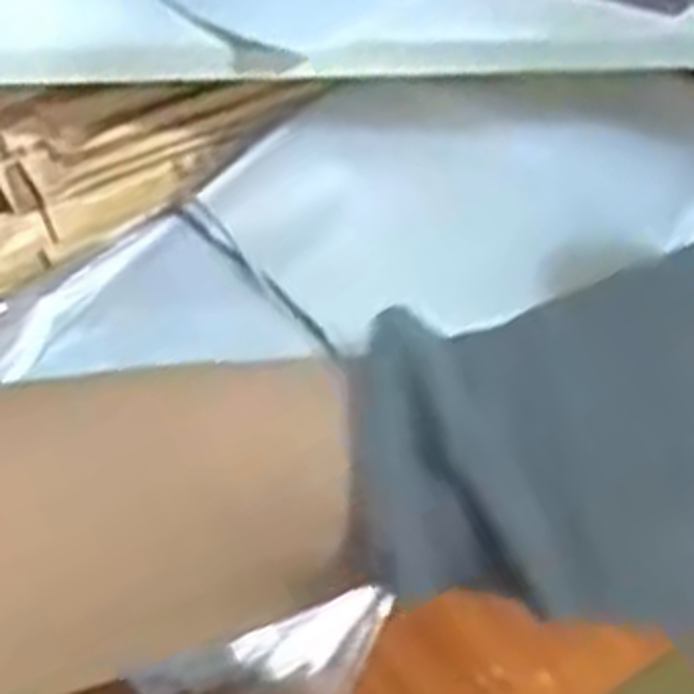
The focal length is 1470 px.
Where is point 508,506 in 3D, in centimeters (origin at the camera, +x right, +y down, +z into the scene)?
(2.5, 2.5, 23.0)

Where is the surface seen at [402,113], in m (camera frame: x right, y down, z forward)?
(0.026, -0.110, 0.698)

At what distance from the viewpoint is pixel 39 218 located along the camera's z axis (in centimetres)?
70.1

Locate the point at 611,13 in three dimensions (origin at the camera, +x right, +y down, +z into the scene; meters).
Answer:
(0.113, -0.143, 0.639)

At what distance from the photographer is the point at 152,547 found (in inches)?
10.55

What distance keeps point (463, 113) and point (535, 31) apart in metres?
0.066

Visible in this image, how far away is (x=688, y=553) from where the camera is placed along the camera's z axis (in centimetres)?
22.8

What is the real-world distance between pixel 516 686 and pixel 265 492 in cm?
32.4

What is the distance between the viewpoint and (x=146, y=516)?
0.872 feet

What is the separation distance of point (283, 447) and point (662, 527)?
68 mm

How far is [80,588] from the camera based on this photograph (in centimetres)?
27.1

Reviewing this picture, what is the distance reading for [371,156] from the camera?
70.8 cm

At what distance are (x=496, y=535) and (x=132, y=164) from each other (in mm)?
507

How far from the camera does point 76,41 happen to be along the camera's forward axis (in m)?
0.658

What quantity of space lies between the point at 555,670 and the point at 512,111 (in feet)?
0.898

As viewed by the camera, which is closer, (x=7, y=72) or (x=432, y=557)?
(x=432, y=557)

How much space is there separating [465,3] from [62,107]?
202 mm

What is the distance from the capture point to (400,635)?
0.567 metres

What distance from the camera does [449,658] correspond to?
56.3cm
